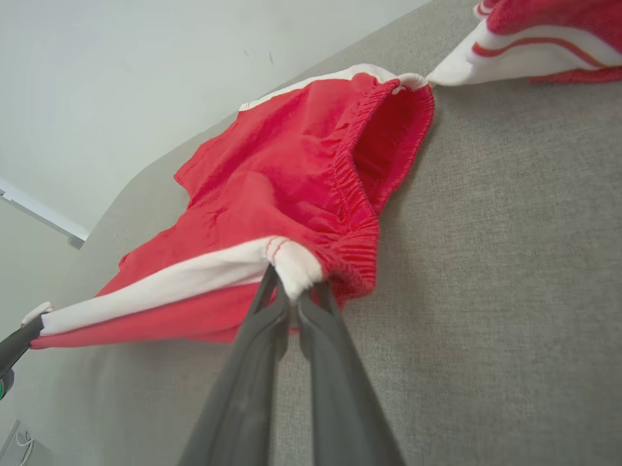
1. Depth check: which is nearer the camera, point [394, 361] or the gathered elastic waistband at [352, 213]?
point [394, 361]
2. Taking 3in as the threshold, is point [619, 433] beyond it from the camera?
yes
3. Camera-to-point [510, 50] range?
6.0in
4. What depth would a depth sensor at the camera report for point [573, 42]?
5.6in
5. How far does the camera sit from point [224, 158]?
12.7in
